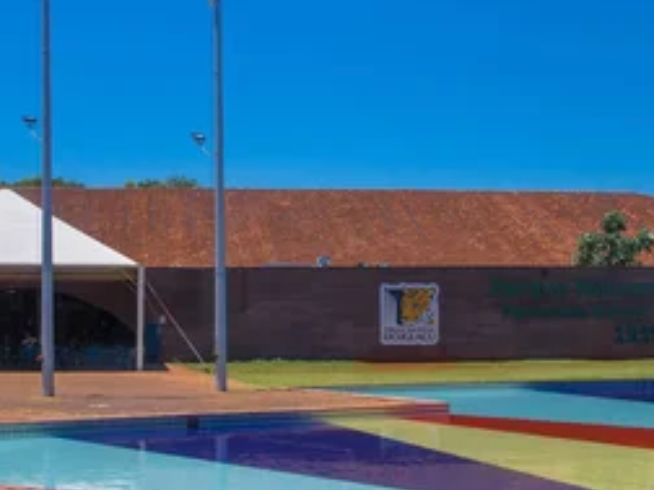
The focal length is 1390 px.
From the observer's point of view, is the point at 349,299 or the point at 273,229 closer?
the point at 349,299

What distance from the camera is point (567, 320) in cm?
3180

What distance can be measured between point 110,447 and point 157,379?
9228 mm

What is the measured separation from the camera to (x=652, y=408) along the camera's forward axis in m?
21.7

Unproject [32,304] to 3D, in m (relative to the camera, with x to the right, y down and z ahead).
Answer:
(-7.10, 1.44, 33.28)

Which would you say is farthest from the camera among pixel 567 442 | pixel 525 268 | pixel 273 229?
pixel 273 229

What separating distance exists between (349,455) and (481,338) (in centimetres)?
1639

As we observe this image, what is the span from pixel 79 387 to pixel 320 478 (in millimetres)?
10666

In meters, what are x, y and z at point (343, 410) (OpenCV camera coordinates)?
(0.23, 2.33, 19.52)

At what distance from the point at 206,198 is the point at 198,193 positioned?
0.51 m

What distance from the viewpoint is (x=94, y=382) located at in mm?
24677

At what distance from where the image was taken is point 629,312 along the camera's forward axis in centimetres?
3212

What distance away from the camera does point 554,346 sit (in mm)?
31743

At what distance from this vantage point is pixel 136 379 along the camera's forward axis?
2536cm

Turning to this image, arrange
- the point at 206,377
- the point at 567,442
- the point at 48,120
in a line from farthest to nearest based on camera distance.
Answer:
the point at 206,377
the point at 48,120
the point at 567,442

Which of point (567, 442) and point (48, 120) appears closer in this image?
point (567, 442)

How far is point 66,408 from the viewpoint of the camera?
1889 cm

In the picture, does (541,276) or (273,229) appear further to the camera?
(273,229)

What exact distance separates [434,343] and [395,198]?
1222 centimetres

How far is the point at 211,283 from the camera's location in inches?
1186

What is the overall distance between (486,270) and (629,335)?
12.2ft

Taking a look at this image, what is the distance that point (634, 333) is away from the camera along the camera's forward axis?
32161 millimetres

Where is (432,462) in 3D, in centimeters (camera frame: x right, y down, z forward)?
(110, 228, 1464)
